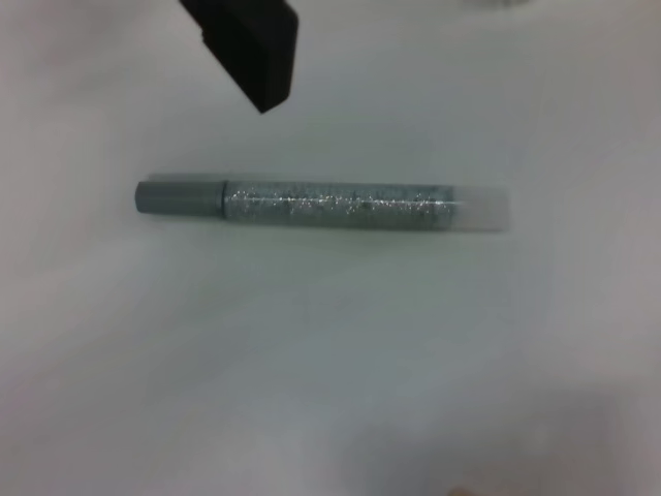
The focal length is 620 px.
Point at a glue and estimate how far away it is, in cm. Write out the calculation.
Position in the image: (320, 204)
Endpoints: (136, 200), (506, 210)
Span in the image = sqrt((506 - 136)**2 + (210 - 200)**2) = 370 px
Physical span ~ 13.4 cm
Distance = focal length * physical span / span in the image = 620 * 13.4 / 370 = 22.5 cm
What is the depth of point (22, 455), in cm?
21.4
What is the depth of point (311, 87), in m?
0.246
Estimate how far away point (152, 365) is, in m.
0.219
